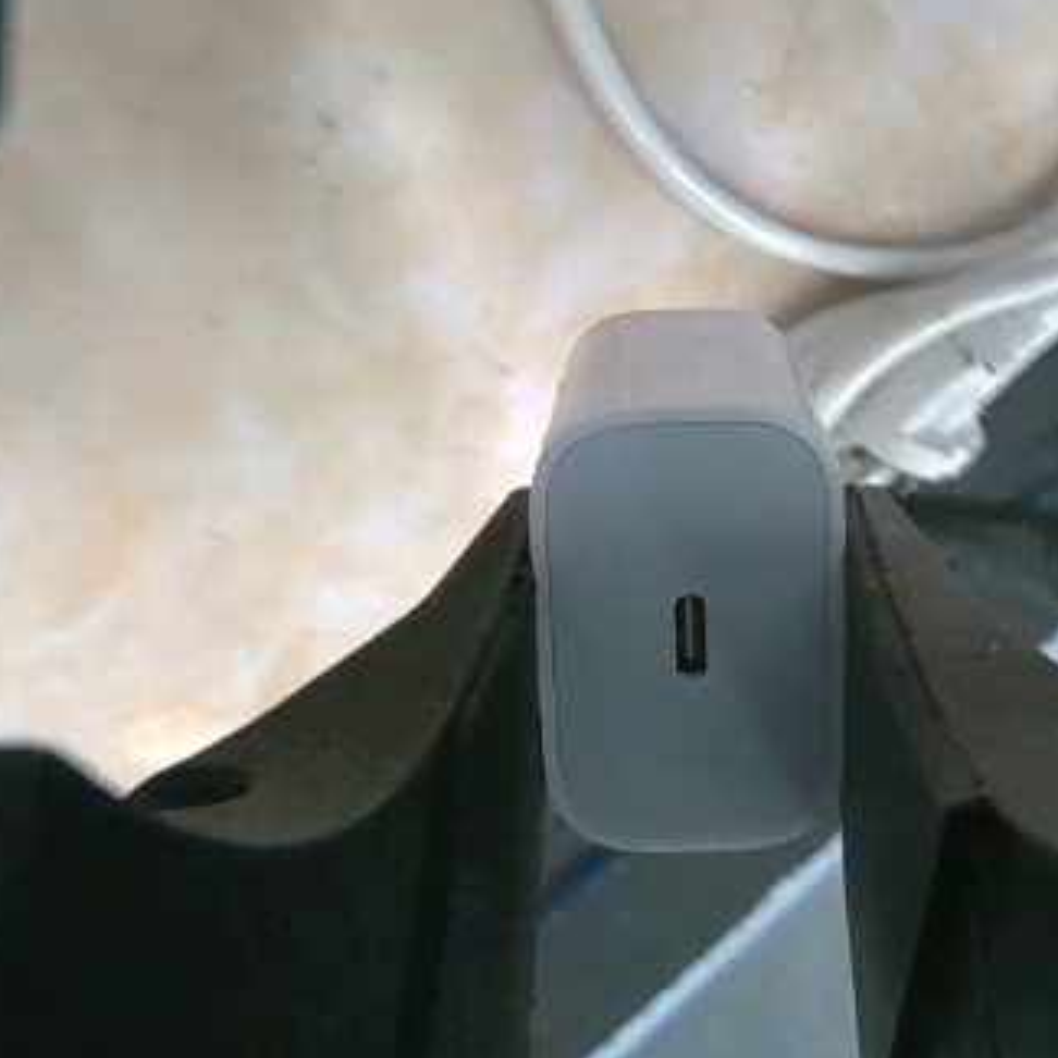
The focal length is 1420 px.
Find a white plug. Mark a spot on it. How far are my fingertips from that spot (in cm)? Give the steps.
Where the fingertips would meet: pixel (705, 520), depth ≈ 14.9 cm
White plug: pixel (687, 497), depth ≈ 12.1 cm
Ahead = object depth − fingertip depth = 12.1 − 14.9 = -2.8 cm
Right of the fingertips ≈ -0.2 cm
Down from the fingertips ≈ -0.6 cm
Total distance = √(ahead² + right² + down²) = √((-2.8)² + (-0.2)² + (-0.6)²) = 2.9 cm
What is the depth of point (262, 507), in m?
0.262
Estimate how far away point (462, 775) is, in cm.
8.3
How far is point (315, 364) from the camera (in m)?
0.260
